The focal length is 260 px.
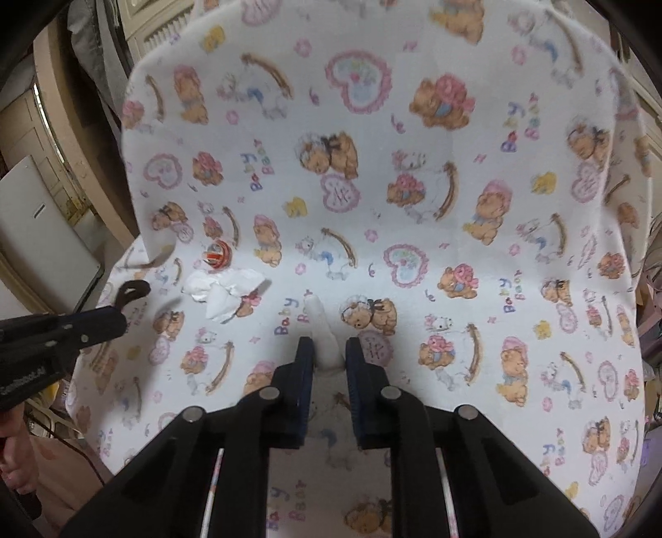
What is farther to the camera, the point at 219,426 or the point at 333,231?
the point at 333,231

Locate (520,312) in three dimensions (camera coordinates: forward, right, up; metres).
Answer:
(0.148, 0.143, -0.025)

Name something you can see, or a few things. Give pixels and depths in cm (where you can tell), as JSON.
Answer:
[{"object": "bear-print cloth", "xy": [455, 124], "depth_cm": 10.1}, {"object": "white paper roll", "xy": [325, 331]}]

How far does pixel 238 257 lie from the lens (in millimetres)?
216

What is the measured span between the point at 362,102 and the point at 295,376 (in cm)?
13.2

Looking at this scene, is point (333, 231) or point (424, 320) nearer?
point (424, 320)

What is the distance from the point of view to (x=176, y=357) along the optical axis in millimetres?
164

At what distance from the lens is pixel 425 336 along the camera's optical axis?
0.15 meters

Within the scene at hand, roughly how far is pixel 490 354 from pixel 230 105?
22.9cm

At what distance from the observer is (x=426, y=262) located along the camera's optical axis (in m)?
0.18

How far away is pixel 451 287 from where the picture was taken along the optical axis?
6.75 inches

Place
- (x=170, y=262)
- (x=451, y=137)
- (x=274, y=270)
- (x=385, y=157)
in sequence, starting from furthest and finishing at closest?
1. (x=170, y=262)
2. (x=274, y=270)
3. (x=385, y=157)
4. (x=451, y=137)

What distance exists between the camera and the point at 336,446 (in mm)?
118

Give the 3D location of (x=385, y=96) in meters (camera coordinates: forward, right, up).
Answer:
(0.101, 0.029, 0.092)

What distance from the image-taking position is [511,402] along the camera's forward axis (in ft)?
0.37

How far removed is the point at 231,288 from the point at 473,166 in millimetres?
180

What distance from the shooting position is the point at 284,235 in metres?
0.19

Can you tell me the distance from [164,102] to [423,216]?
20.2cm
